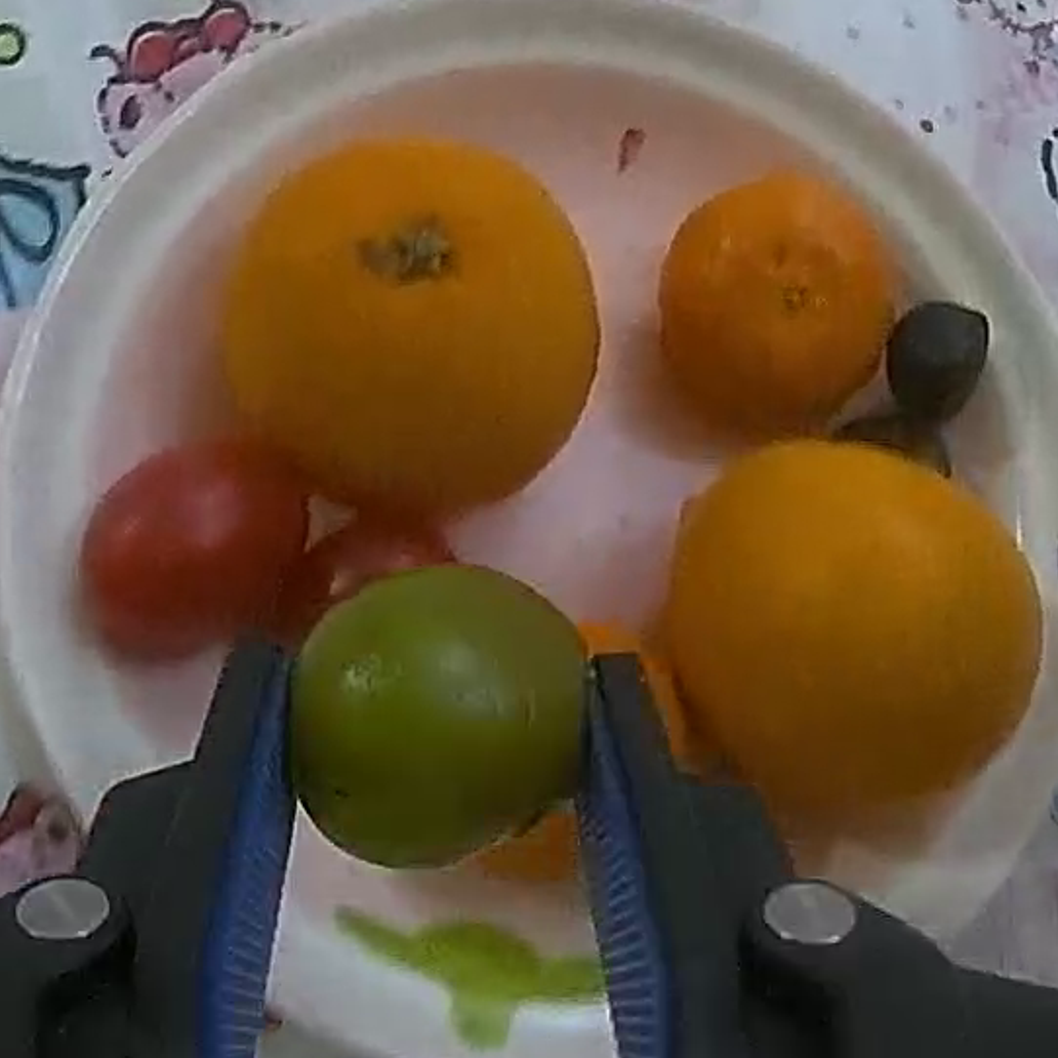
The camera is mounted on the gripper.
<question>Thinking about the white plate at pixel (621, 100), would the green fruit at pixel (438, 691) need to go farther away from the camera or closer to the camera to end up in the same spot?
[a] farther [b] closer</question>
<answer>a</answer>
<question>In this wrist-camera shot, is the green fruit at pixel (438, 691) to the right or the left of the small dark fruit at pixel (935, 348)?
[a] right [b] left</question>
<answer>b</answer>
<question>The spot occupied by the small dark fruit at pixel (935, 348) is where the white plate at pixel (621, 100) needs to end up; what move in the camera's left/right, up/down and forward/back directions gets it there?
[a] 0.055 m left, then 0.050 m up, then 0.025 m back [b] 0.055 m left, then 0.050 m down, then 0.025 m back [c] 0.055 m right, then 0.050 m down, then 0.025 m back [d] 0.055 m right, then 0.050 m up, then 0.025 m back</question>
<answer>c</answer>
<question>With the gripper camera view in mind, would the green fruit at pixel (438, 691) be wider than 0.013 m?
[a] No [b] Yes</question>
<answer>b</answer>
